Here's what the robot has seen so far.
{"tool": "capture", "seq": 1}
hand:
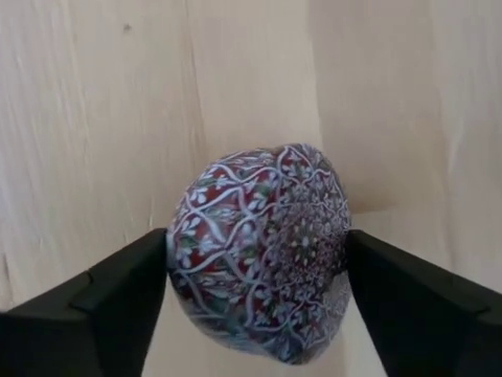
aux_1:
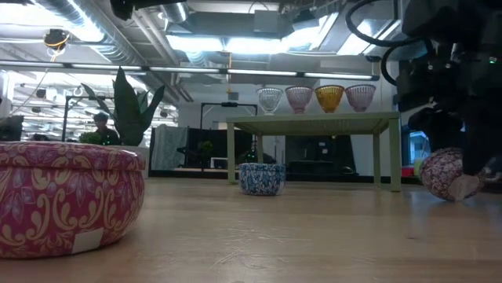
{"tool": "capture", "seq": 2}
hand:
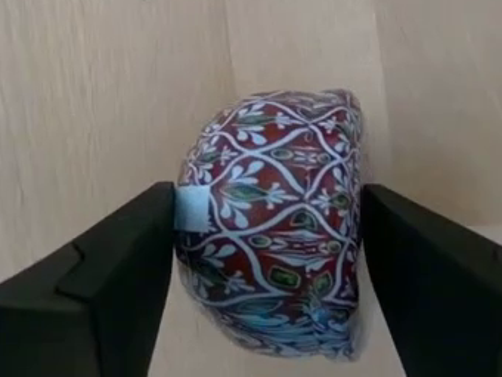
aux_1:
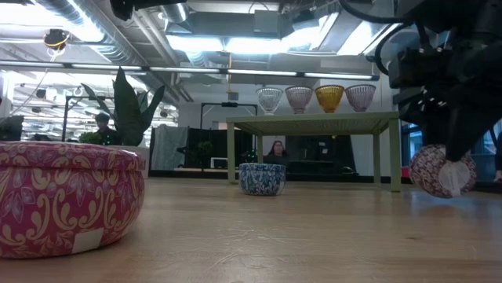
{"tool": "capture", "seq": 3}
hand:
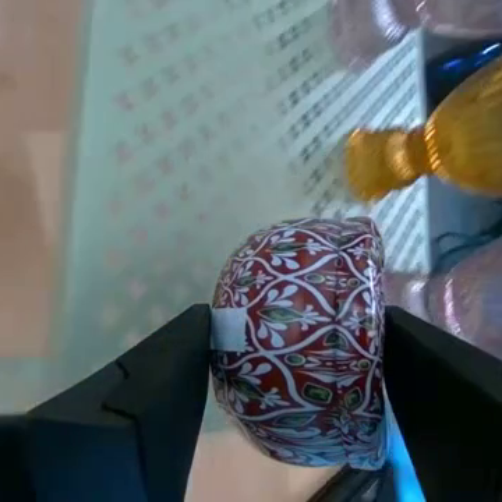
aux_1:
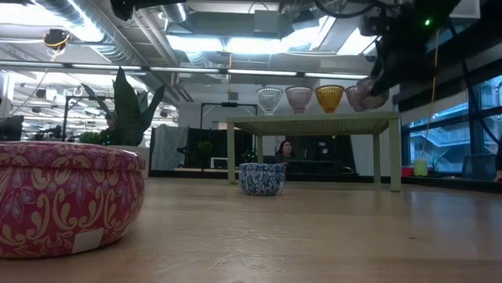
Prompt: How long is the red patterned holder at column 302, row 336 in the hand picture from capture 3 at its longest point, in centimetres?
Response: 5.5 cm

